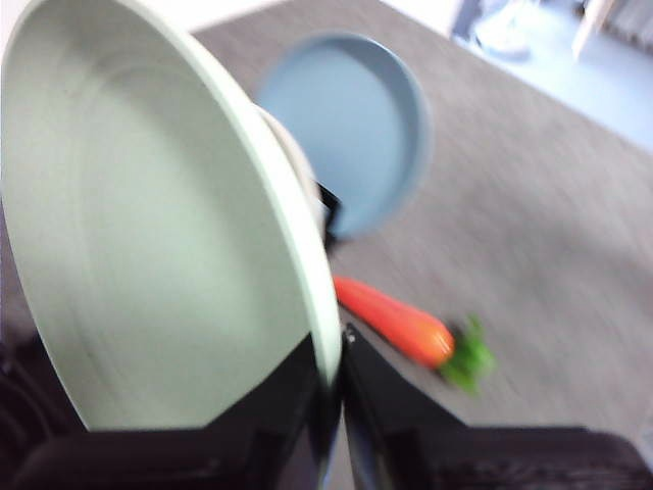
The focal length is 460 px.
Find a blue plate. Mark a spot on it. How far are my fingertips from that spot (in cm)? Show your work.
Where the fingertips would meet: pixel (333, 339), depth ≈ 13.3 cm
Blue plate: pixel (357, 134), depth ≈ 48.5 cm
Ahead = object depth - fingertip depth = 48.5 - 13.3 = 35.2 cm
Right of the fingertips ≈ 2.5 cm
Down from the fingertips ≈ -14.3 cm
Distance = sqrt(ahead^2 + right^2 + down^2) = sqrt(35.2^2 + 2.5^2 + (-14.3)^2) = 38.1 cm
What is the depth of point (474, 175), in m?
0.637
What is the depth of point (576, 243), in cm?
58.5
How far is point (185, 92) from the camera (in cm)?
14.4
